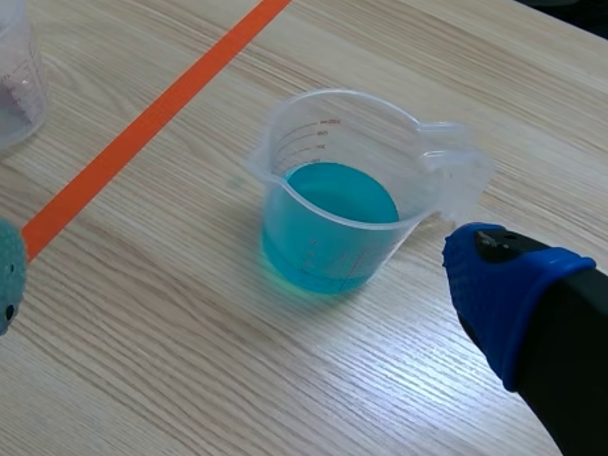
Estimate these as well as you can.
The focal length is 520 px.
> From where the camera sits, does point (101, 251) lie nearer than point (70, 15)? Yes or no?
Yes
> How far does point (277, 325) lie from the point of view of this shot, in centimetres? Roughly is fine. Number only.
30
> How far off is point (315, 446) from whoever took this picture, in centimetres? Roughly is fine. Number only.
27
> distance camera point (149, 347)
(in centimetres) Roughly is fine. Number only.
28
